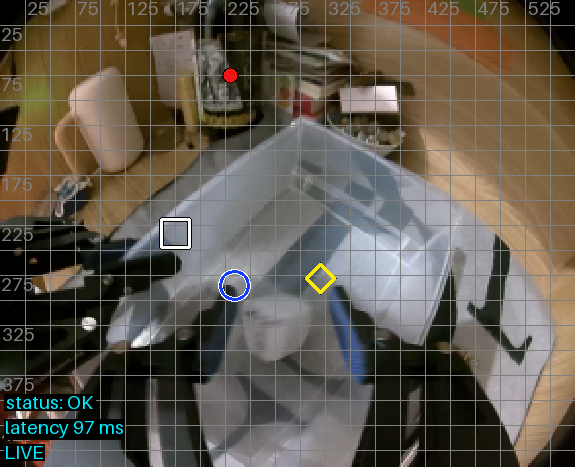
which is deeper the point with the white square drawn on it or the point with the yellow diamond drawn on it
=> point with the yellow diamond drawn on it
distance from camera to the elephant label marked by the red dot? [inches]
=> 6.8
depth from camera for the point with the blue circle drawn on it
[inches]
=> 7.0
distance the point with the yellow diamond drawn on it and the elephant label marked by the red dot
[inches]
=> 8.4
